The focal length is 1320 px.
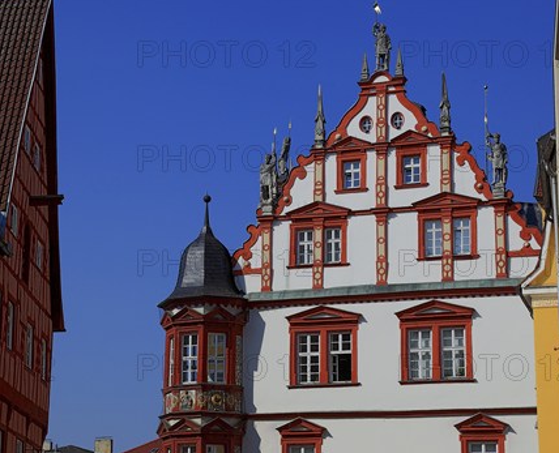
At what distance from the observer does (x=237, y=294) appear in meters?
36.1

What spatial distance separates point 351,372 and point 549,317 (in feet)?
27.3

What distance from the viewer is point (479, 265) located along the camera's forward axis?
34.5m

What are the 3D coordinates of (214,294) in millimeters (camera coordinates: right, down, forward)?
(-1749, 1837, 35674)

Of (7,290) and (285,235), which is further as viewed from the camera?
(285,235)

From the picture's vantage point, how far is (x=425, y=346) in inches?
1359

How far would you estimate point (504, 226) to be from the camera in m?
34.6

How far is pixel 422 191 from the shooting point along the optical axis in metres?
35.4

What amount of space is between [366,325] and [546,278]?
8.28 metres

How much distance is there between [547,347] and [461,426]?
6712 millimetres

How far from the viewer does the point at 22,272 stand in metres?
28.2

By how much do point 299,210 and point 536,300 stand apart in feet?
33.3

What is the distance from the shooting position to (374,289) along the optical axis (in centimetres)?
3500

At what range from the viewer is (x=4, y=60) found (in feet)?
91.7

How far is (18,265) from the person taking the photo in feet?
90.5

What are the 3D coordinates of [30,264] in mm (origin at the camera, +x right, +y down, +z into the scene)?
(-5456, 830, 28885)

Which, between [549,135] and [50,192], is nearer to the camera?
[549,135]

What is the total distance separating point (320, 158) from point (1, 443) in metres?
13.8

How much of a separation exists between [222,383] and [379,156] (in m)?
7.45

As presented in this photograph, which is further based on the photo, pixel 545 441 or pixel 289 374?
pixel 289 374

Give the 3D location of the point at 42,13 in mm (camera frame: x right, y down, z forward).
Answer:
(-5247, -4711, 29255)
